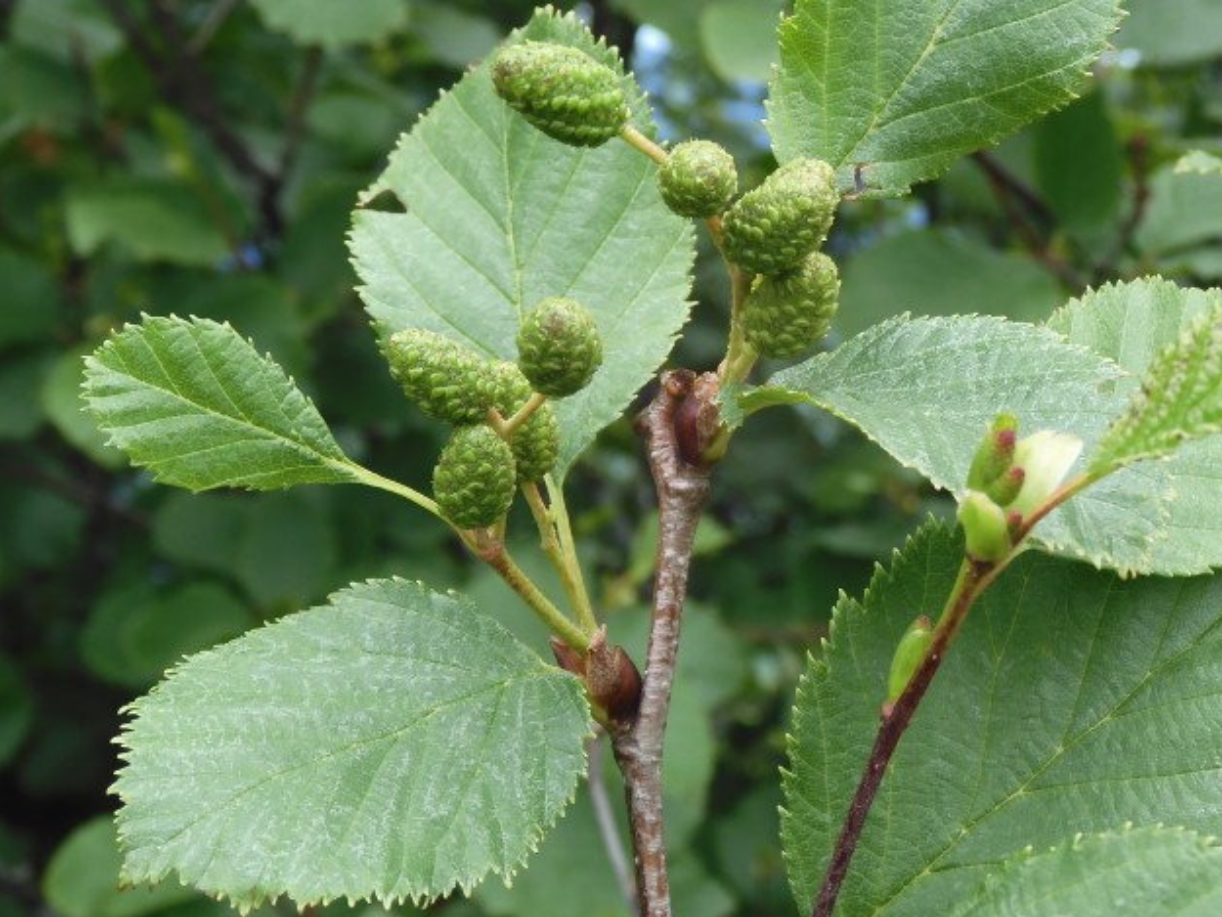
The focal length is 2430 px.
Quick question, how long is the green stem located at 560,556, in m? Approx. 0.017 m
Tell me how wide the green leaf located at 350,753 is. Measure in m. Approx. 0.030 m
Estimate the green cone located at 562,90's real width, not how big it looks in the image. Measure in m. Approx. 0.009 m
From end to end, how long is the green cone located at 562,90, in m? Approx. 0.014 m
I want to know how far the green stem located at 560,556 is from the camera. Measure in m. Approx. 0.253 m
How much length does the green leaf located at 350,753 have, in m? Approx. 0.047 m
